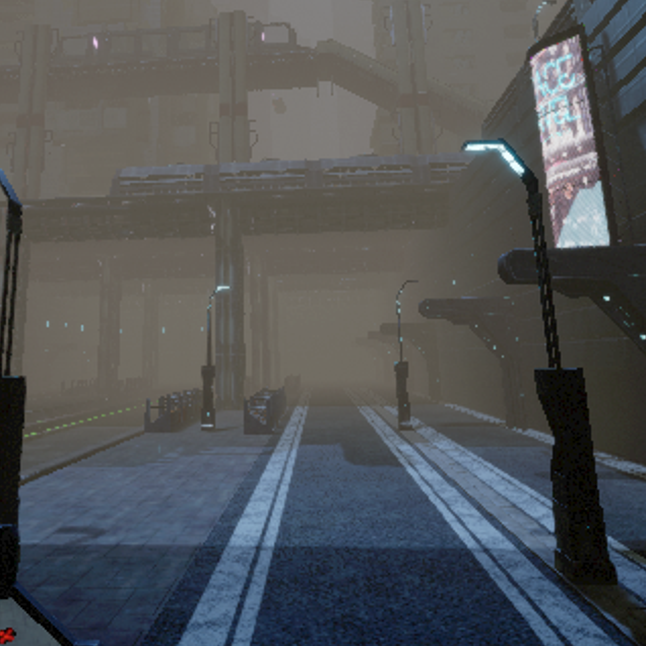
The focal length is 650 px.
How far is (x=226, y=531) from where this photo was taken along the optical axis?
1130 cm

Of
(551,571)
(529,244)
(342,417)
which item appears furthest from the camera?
(342,417)

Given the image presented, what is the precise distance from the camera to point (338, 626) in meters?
7.52

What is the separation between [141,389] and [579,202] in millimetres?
50511

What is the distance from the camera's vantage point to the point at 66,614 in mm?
7658

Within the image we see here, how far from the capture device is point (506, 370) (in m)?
26.9

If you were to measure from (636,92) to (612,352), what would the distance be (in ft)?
22.5

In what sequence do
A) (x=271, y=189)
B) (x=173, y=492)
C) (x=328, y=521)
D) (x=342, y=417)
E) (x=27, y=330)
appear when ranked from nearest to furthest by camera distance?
(x=328, y=521)
(x=173, y=492)
(x=342, y=417)
(x=271, y=189)
(x=27, y=330)

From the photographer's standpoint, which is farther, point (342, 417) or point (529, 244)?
point (342, 417)

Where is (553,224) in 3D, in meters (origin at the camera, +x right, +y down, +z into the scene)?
(7.58, -3.47, 22.39)

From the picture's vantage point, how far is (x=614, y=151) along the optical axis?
17.5 meters

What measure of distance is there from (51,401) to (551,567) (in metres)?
45.1

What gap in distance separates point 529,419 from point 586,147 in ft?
39.7

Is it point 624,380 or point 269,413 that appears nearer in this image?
point 624,380

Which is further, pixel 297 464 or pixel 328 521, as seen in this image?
pixel 297 464

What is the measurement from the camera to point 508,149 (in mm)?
9187

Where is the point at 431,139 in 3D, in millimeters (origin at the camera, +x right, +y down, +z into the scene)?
(8032, -13940, 47998)

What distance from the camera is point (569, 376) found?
8.99 m

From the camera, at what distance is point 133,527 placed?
37.7 ft

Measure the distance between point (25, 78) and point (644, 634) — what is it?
53.9 metres

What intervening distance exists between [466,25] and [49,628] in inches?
2700

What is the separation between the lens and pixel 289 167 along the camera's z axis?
121ft

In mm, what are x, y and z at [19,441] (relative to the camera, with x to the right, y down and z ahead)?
(-4304, 1616, 9238)
